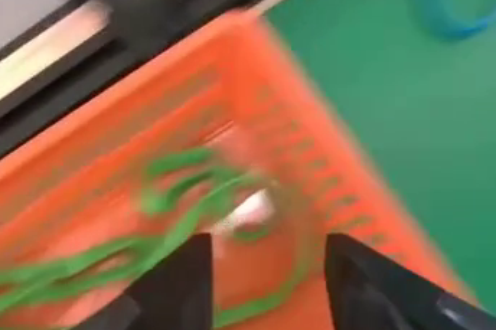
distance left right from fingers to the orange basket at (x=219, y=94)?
1.3 centimetres left.
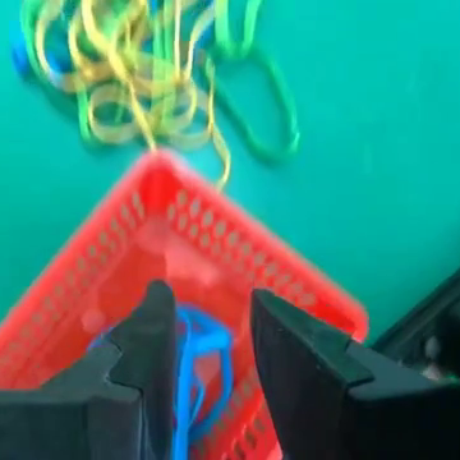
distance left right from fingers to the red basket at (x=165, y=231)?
1.7 centimetres left.
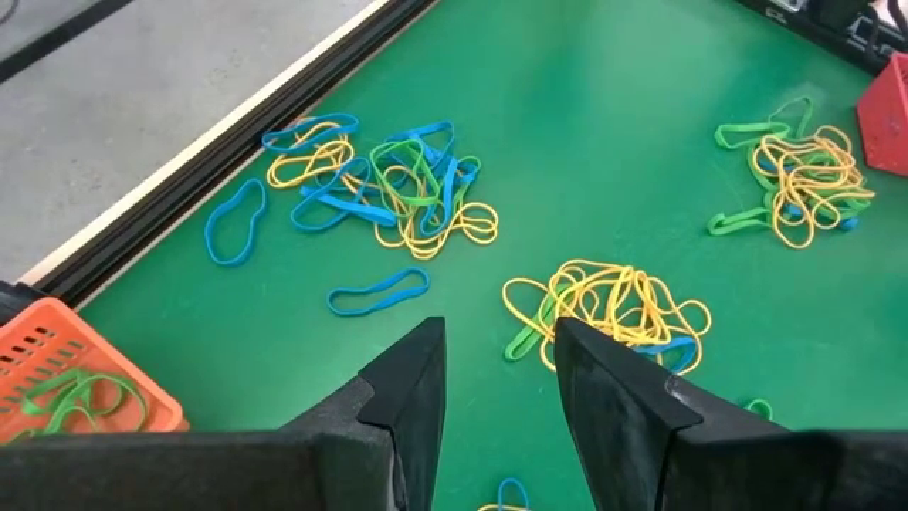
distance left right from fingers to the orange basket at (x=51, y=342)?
25.8 centimetres left.
